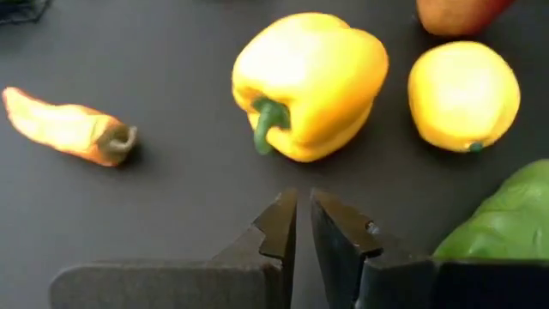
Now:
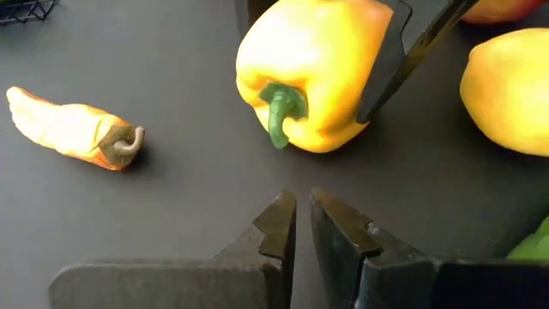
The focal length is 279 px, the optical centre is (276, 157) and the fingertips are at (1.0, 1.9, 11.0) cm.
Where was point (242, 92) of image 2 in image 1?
[237, 99]
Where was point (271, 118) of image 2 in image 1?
[259, 127]
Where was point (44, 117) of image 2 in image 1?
[40, 116]
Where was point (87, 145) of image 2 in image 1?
[83, 142]
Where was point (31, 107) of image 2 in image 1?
[27, 107]
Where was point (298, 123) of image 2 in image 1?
[283, 133]
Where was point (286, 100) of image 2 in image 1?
[273, 112]
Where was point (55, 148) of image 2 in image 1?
[51, 144]
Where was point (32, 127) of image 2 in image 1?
[28, 125]
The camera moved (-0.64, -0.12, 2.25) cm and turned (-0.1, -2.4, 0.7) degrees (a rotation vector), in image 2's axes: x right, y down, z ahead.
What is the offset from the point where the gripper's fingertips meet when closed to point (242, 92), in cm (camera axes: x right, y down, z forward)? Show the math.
In image 1: (237, 99)
Lens distortion: small
With the camera's turn undone = (237, 99) rotated by (0.1, 2.4, -0.7) degrees = (248, 99)
Parallax in y = 99 - 92 = 7 px, too small to triangulate
Depth ≈ 14.9 cm
Right of the camera = (x - centre x) · depth / focal length = (242 - 276) · 14.9 / 279 = -1.8 cm
Down from the camera = (y - centre y) · depth / focal length = (92 - 157) · 14.9 / 279 = -3.5 cm
Offset = (right, down, depth) - fingertips = (-1.8, -3.5, 14.9) - (1.0, 1.9, 11.0) = (-2.8, -5.4, 3.9) cm
Between the fingers? no
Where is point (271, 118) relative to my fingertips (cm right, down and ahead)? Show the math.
In image 1: (259, 127)
Lens distortion: small
With the camera's turn undone = (259, 127) rotated by (0.1, 2.4, -0.7) degrees = (270, 127)
Parallax in y = 127 - 118 = 9 px, too small to triangulate
Depth ≈ 13.3 cm
Right of the camera = (x - centre x) · depth / focal length = (271 - 276) · 13.3 / 279 = -0.2 cm
Down from the camera = (y - centre y) · depth / focal length = (118 - 157) · 13.3 / 279 = -1.9 cm
Offset = (right, down, depth) - fingertips = (-0.2, -1.9, 13.3) - (1.0, 1.9, 11.0) = (-1.2, -3.8, 2.3) cm
Between the fingers? no
